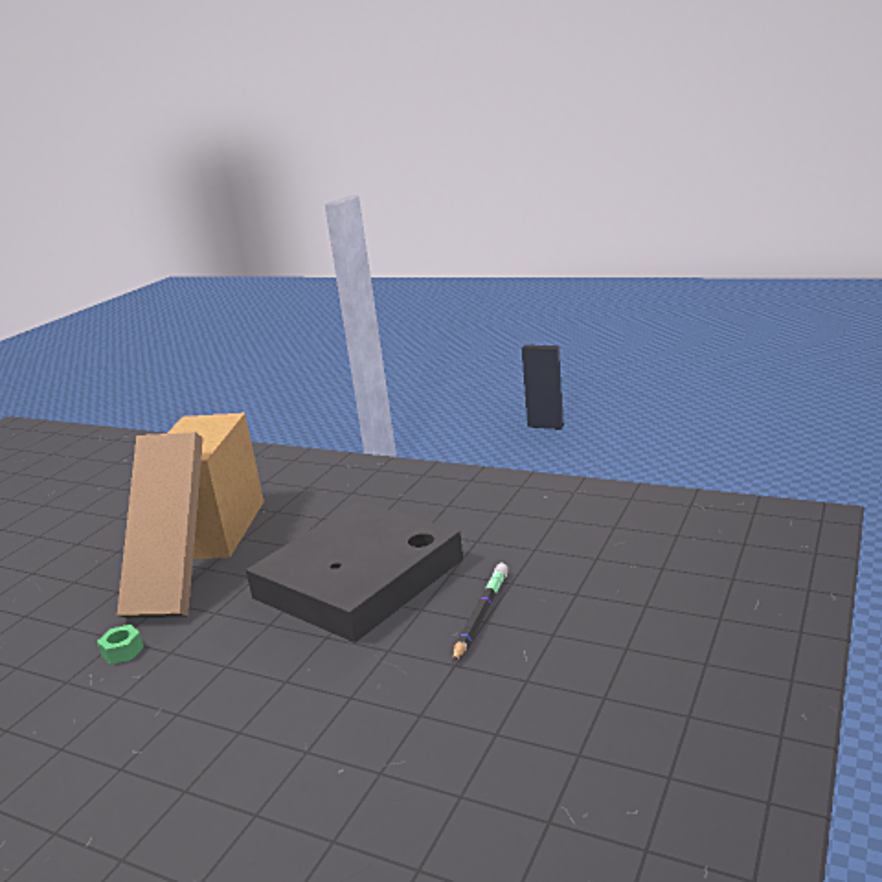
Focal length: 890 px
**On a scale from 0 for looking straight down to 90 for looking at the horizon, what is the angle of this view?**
about 66 degrees

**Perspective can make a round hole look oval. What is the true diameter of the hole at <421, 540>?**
about 21 millimeters

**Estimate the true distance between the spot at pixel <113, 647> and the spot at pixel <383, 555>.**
about 203 millimeters

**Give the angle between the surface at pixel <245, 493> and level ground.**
about 90 degrees

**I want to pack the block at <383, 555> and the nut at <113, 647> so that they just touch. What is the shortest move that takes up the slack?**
about 87 millimeters

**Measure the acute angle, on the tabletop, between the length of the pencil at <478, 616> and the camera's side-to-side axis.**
about 70 degrees

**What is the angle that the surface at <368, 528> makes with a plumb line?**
about 90 degrees

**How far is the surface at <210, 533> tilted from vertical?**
about 0 degrees

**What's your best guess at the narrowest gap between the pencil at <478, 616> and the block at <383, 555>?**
about 36 millimeters

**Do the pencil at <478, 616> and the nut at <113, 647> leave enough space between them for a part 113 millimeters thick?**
yes

